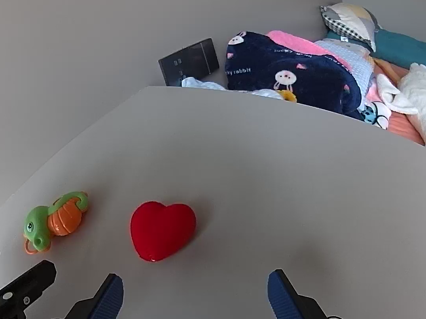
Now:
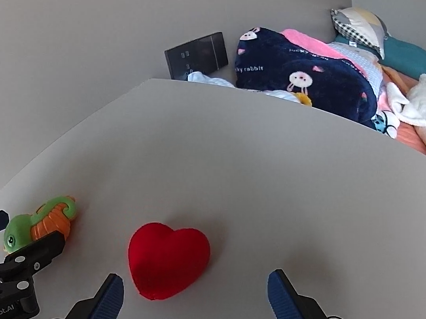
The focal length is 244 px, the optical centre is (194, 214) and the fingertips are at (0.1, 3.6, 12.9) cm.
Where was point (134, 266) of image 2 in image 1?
[137, 247]
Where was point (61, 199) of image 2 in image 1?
[75, 194]
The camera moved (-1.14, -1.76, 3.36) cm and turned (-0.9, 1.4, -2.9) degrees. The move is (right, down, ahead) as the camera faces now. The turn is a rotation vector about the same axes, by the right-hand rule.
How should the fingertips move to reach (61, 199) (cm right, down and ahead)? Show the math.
Match in image 1: (75, 194)
Lens distortion: too large to triangulate
Depth by eye ≈ 18.2 cm
Right of the camera ≈ -11.1 cm
Down from the camera ≈ -1.2 cm
From the fingertips = (right, down, depth) - fingertips = (-11.1, -1.2, 18.2) - (0.1, 3.6, 12.9) = (-11.2, -4.8, 5.3) cm
Would closing now pinch that exact spot? no
